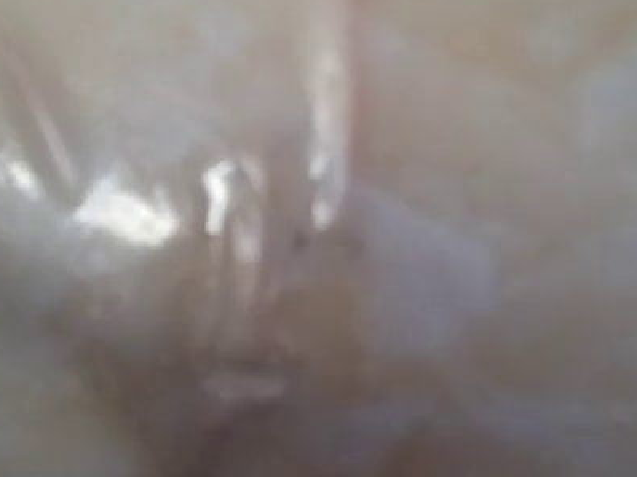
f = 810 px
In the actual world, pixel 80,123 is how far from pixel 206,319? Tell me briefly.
About 0.9 inches.
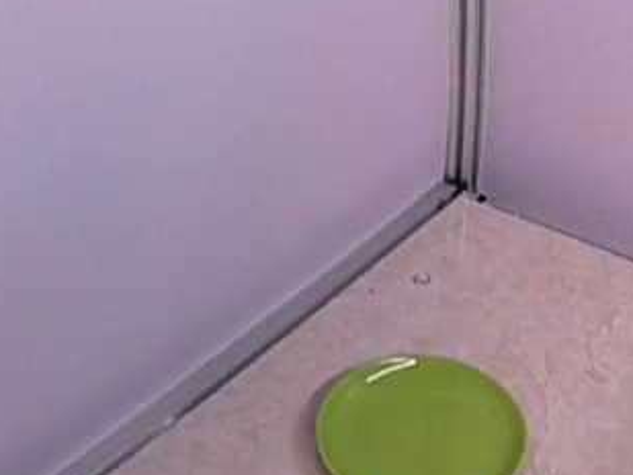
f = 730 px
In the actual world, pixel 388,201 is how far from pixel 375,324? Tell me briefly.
About 6.9 inches.
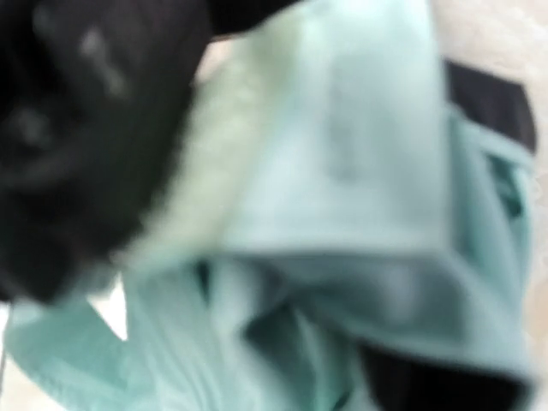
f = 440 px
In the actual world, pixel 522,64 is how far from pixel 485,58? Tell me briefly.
About 1.1 inches.
